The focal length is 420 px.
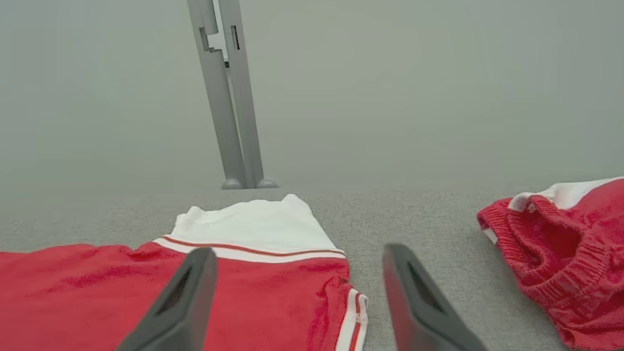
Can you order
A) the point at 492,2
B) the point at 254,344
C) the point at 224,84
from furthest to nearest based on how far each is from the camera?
the point at 224,84 > the point at 492,2 > the point at 254,344

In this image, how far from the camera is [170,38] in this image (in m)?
0.688

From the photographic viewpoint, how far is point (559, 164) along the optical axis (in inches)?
28.20

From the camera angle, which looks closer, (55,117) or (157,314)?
(157,314)

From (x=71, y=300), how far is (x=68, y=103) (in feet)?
1.857

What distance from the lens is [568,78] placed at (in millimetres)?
660

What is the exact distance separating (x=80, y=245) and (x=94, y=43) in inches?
18.65

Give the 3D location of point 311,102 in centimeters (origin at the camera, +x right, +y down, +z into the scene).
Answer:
(0.1, -11.6, 70.6)

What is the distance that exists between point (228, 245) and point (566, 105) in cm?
59.1

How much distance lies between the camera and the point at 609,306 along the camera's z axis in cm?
23.6

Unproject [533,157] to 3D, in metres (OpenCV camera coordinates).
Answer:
(0.362, -0.026, 0.715)

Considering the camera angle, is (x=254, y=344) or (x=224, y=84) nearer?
(x=254, y=344)

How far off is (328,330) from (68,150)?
732mm

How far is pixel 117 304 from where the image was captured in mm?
288

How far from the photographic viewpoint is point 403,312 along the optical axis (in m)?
0.087

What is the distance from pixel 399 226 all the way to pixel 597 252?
15.5 centimetres

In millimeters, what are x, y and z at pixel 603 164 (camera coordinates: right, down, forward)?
(474, -15, 710)

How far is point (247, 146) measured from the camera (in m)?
0.754

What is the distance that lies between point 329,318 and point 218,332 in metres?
0.070

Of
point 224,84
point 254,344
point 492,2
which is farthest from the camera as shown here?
point 224,84

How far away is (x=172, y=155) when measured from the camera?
2.555ft

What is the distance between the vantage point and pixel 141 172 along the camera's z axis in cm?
79.8

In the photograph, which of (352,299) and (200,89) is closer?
(352,299)
